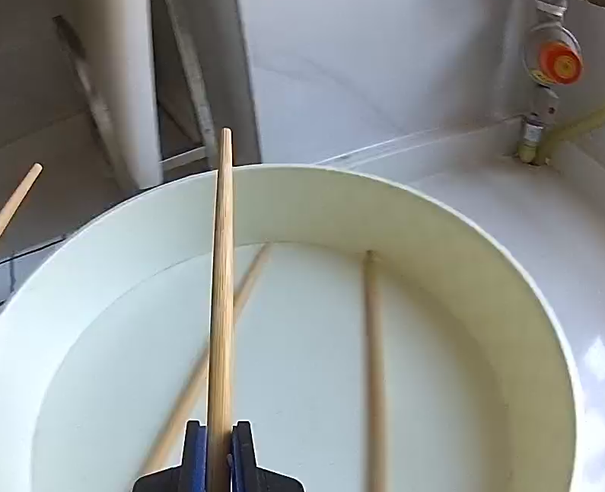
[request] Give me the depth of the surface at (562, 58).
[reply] approximately 12.2 in
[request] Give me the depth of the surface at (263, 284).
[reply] approximately 11.4 in
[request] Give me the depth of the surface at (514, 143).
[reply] approximately 17.5 in
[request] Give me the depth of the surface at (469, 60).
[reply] approximately 14.7 in
